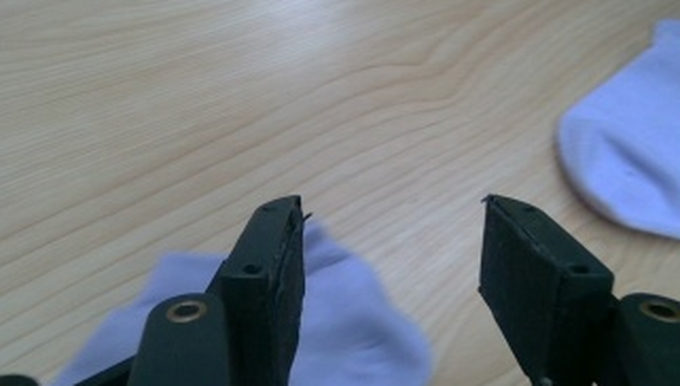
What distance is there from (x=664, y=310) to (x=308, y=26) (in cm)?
21.2

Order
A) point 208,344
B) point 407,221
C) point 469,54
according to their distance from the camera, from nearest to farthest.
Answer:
point 208,344 → point 407,221 → point 469,54

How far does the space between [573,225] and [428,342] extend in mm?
81

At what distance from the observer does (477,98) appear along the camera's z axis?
0.222 meters

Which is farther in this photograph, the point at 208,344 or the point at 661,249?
the point at 661,249

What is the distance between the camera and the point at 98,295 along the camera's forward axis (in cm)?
15.7

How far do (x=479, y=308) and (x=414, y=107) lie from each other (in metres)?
0.098

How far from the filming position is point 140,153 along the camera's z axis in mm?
190

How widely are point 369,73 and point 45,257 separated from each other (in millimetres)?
157

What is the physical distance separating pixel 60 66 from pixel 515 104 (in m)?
0.213

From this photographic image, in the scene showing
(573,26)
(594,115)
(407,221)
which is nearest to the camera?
(407,221)

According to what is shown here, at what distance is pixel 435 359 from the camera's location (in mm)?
154

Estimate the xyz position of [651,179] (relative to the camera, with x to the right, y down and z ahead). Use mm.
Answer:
(136, -6, 198)

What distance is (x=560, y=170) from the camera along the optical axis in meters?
0.202

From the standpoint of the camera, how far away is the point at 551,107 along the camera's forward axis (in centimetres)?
22.3

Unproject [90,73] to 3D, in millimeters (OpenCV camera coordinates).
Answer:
(-113, -54, 211)

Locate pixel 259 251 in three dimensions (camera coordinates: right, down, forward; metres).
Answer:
(-0.014, 0.010, 0.080)

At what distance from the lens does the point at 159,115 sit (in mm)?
201

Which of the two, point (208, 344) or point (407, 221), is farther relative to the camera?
point (407, 221)

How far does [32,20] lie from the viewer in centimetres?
22.6

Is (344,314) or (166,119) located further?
(166,119)

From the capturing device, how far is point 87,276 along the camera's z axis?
160mm

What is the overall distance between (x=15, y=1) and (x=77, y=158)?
109mm
